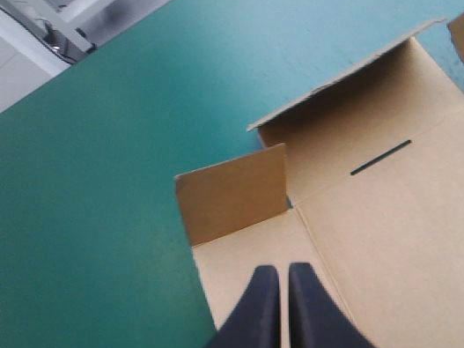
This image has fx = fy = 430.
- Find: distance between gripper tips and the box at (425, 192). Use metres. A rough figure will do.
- about 0.28 m
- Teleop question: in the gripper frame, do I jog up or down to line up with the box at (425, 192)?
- down
